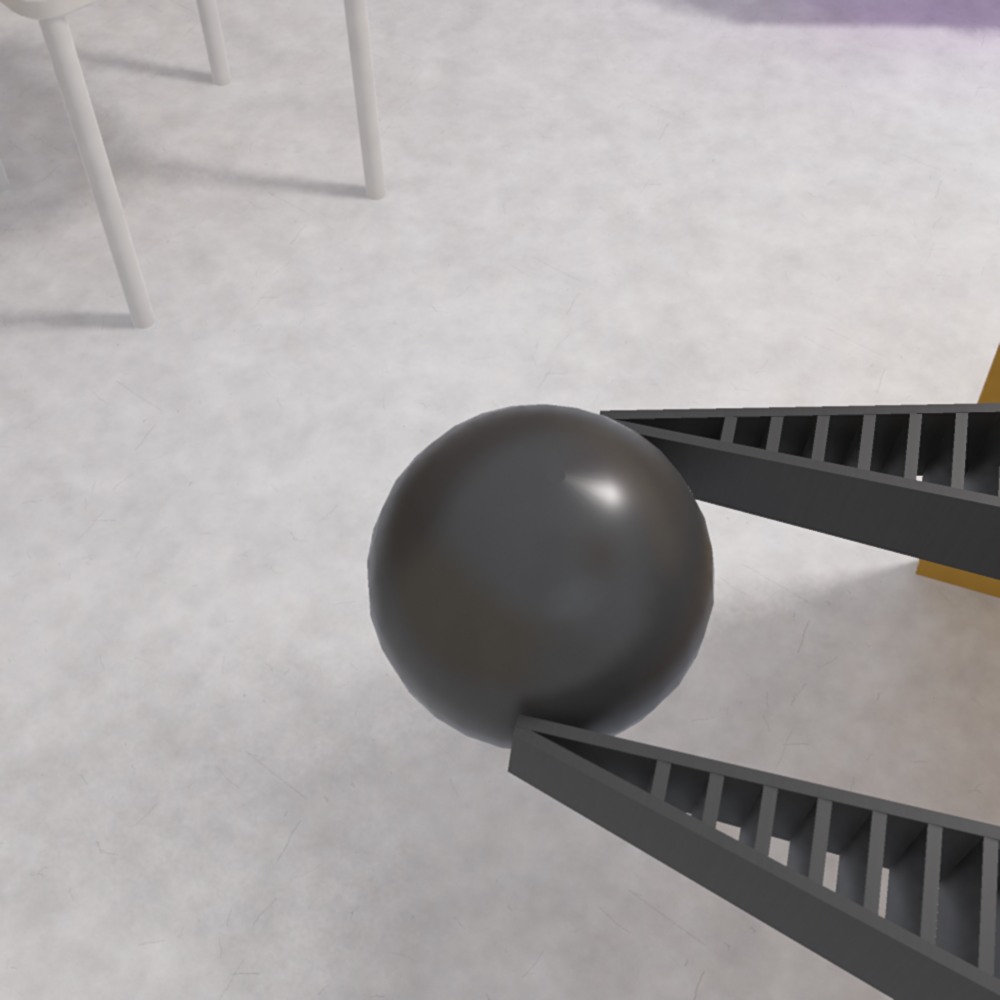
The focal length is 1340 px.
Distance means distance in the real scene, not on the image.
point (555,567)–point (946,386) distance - 149 centimetres.
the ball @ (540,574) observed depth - 23 centimetres.
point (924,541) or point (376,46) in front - Point (924,541).
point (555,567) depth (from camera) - 23 centimetres.
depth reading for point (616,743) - 23 centimetres.
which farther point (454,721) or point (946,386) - Point (946,386).
